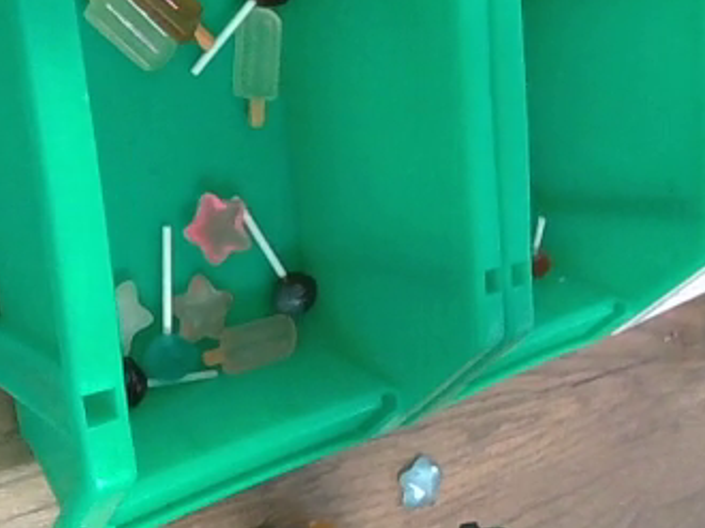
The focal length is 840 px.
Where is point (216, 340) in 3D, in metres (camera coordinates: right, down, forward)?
(-0.043, 0.024, 0.259)

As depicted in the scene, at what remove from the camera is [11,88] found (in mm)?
171

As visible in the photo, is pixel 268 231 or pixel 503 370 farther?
pixel 503 370

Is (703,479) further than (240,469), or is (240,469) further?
(703,479)

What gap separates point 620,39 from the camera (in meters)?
0.313

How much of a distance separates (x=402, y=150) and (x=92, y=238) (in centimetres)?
10.7

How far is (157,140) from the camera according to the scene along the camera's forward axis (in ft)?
0.789

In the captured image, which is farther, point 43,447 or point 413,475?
point 413,475

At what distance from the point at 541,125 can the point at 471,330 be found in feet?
0.475

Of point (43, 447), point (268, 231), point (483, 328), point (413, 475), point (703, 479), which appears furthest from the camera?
point (703, 479)

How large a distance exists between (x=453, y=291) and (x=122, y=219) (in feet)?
0.313

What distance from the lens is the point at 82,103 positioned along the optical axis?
14.7 centimetres

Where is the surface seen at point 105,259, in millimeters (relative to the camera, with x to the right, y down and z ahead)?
(-46, -1, 154)

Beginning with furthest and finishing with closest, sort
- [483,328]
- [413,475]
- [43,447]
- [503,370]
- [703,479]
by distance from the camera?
[703,479] → [413,475] → [503,370] → [483,328] → [43,447]

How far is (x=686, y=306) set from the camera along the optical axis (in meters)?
0.461

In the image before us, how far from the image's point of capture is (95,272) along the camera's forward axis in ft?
0.501

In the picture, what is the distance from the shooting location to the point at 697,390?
1.572ft

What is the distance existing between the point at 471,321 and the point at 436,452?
13.0cm

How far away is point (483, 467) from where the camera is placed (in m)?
0.362

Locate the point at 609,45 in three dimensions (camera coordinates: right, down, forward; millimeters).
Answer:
(94, -80, 317)

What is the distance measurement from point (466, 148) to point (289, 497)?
144 millimetres

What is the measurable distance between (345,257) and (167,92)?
0.240 feet

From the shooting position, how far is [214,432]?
0.225m
